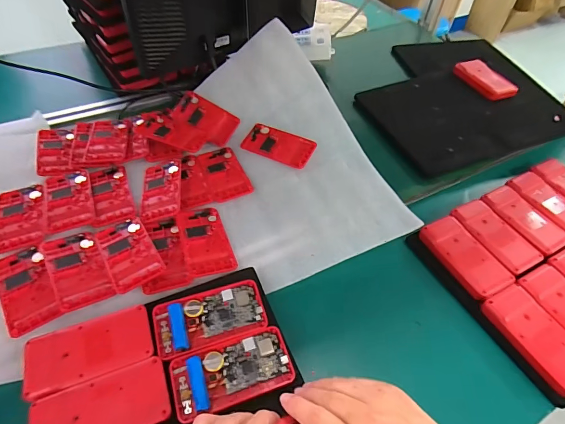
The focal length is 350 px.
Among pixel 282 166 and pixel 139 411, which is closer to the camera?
pixel 139 411

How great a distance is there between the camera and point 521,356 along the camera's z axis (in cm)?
40.4

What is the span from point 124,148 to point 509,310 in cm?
60.3

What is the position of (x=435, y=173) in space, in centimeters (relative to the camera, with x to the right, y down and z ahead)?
(23.7, -5.9, 54.5)

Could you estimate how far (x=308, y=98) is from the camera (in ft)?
1.951

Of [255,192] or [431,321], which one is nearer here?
[431,321]

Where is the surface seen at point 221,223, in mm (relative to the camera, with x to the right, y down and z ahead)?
(-88, 17, 508)

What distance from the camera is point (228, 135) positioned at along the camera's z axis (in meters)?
0.620

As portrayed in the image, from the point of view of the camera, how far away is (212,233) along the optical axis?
19.41 inches

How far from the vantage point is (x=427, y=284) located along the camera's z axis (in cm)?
46.5

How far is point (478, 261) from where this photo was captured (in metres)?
0.470

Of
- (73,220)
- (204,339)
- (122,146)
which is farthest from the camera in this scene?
(122,146)

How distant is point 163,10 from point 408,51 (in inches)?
21.39

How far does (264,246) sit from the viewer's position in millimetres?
485

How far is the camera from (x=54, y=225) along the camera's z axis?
0.484 metres

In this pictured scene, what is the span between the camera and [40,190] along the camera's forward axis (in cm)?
52.8

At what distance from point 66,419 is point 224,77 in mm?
522

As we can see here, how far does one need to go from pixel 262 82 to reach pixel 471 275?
0.434 metres

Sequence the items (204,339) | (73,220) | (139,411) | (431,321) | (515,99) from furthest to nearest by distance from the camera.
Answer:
(515,99) → (73,220) → (431,321) → (204,339) → (139,411)

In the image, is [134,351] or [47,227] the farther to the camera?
[47,227]

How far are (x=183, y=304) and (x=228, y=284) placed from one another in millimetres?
56

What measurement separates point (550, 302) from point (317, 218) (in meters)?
0.307

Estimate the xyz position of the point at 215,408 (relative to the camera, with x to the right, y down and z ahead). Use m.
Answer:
(-0.066, 0.194, 0.349)
